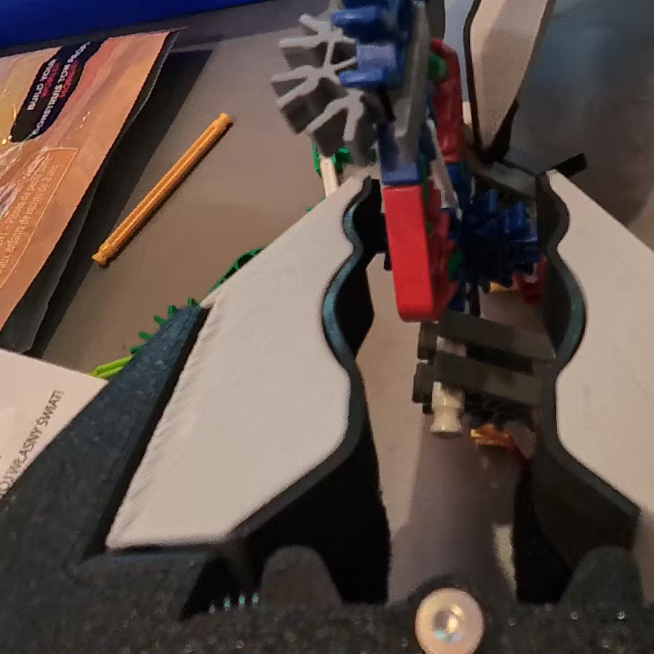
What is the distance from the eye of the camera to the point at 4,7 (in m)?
0.374

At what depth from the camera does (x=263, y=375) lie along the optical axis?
86mm

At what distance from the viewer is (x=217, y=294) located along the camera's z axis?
0.103 meters

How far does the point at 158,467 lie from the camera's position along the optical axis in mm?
78

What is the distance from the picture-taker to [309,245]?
0.109m

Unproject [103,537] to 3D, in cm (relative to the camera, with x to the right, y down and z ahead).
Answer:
(-2.2, 2.1, 7.3)

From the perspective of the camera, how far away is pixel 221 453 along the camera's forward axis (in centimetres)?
7.8

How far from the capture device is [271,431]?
0.258 feet

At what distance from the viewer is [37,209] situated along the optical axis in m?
0.277

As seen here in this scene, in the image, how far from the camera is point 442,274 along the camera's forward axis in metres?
0.105
